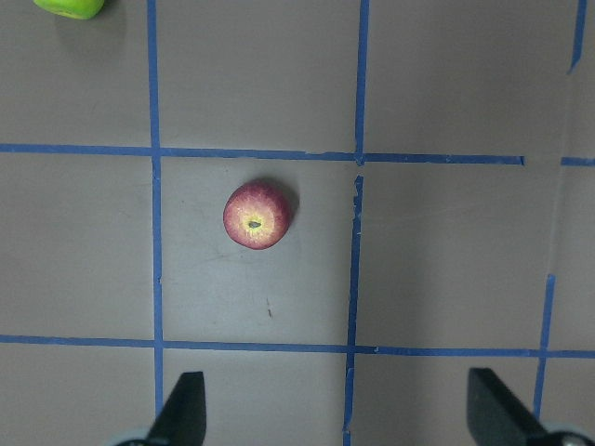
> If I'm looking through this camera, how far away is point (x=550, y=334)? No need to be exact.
0.53 m
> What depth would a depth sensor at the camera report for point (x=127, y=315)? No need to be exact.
0.54 m
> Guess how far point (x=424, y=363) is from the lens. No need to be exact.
0.54 m
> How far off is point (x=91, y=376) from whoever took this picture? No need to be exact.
0.55 m
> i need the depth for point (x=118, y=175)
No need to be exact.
0.51 m
